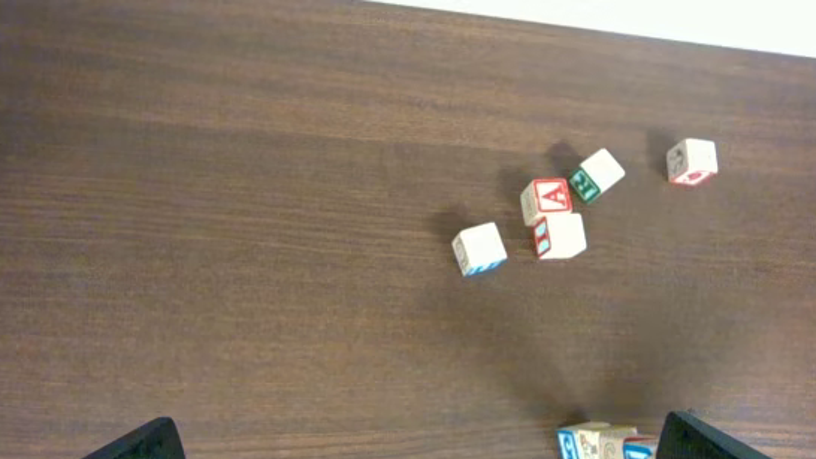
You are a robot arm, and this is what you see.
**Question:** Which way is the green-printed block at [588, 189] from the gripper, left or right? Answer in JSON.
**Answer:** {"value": "right"}

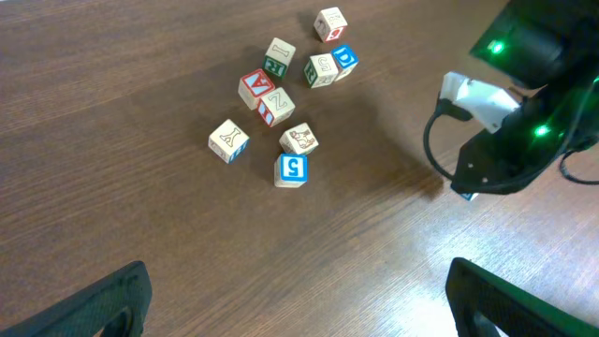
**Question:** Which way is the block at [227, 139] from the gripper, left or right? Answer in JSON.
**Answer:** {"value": "left"}

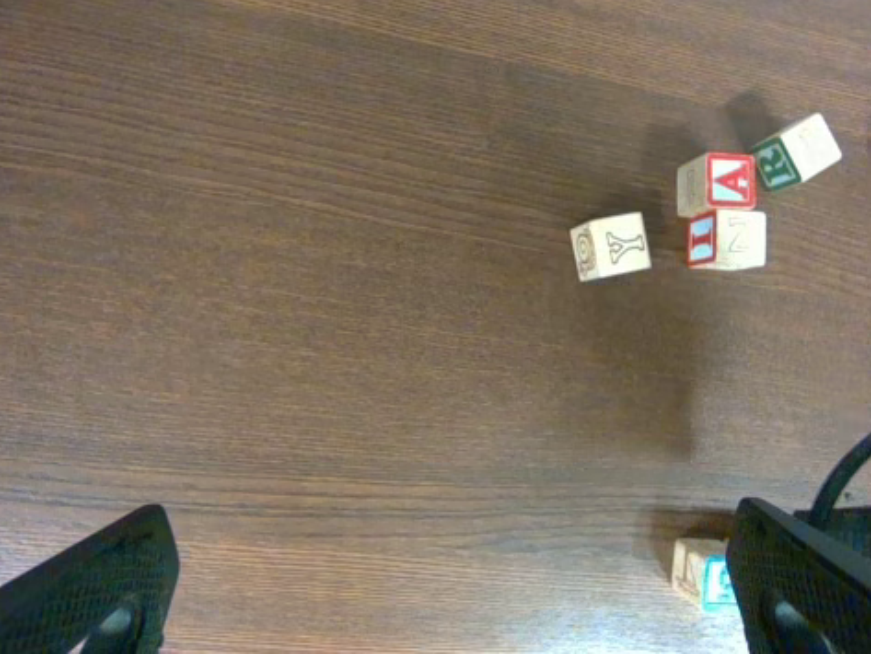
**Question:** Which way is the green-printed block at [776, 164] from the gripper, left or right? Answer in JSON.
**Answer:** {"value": "right"}

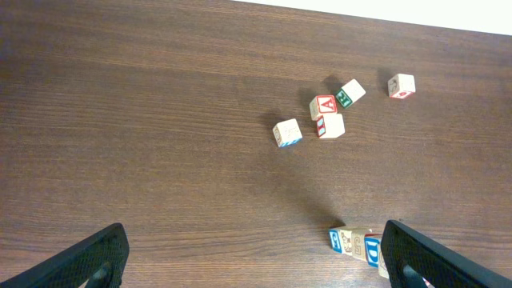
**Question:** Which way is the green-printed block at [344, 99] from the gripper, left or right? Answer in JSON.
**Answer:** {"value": "right"}

